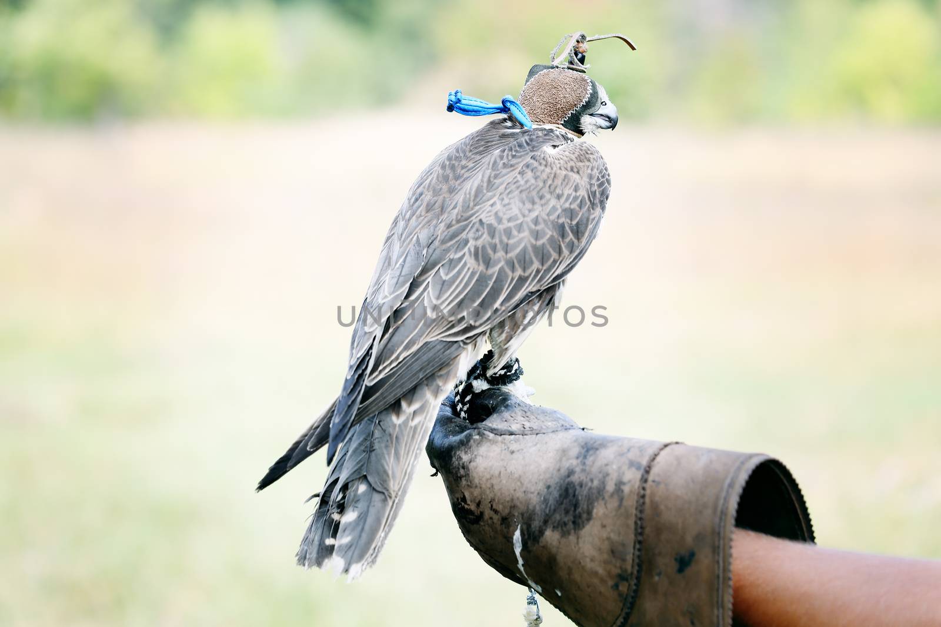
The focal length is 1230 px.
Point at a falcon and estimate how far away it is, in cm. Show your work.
Pixel: (457, 296)
Edge pixels: (303, 563), (604, 37)
Apparent size = √((604 − 303)² + (563 − 37)²) = 606 px
Real size ≈ 41.0 cm
Distance = focal length × real size ÷ apparent size = 1230 × 41.0 ÷ 606 = 83.2 cm
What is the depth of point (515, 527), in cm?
71.0
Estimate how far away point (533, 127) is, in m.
0.89
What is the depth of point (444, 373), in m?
0.80
